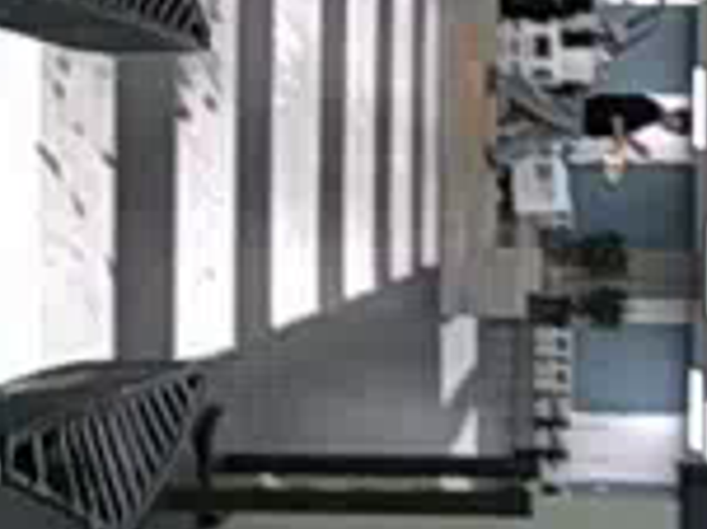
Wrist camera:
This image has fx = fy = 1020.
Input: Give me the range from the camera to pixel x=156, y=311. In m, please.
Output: 2.48
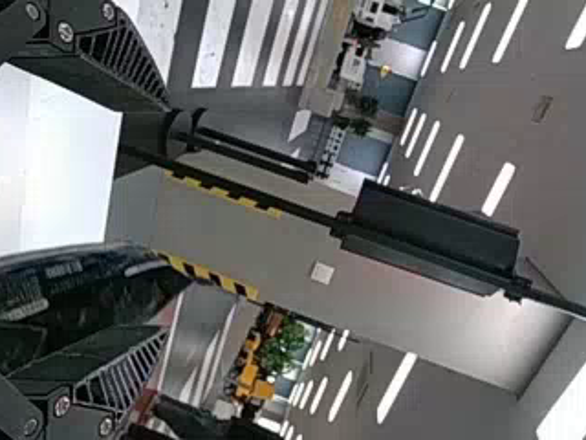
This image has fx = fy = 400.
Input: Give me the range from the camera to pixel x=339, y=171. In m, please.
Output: 11.31
